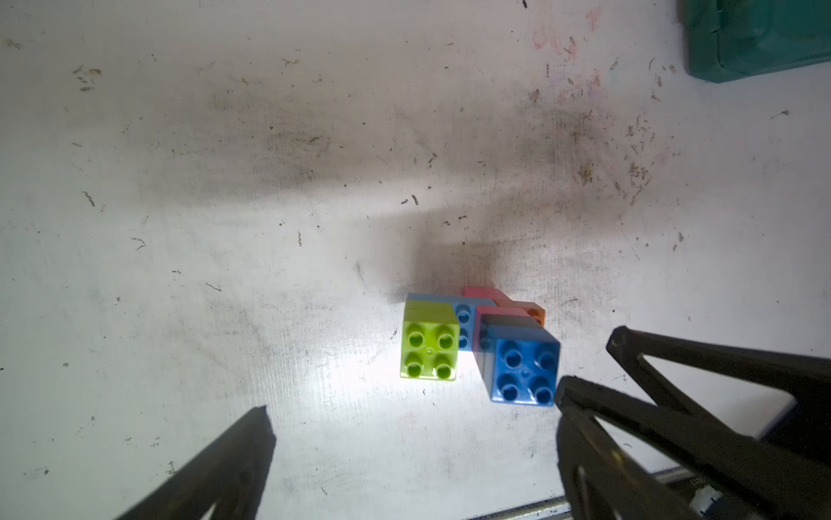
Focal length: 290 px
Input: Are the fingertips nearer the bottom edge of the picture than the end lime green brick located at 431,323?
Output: yes
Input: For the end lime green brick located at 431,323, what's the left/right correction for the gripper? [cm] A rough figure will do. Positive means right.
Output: 1
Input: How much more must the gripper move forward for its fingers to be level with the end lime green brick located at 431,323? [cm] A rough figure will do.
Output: 8
